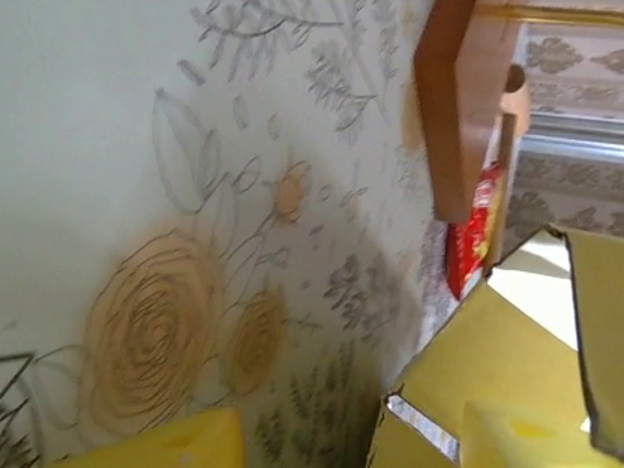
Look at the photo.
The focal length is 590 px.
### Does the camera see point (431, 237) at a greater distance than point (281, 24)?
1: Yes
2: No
1: Yes

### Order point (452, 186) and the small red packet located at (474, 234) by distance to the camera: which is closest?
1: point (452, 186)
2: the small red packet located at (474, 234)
1: point (452, 186)

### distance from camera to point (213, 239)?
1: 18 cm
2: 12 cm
2: 12 cm

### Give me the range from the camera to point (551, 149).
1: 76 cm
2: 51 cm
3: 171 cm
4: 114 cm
1: 76 cm

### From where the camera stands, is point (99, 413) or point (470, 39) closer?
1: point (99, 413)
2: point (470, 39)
1: point (99, 413)

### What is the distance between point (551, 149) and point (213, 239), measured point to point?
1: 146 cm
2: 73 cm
2: 73 cm

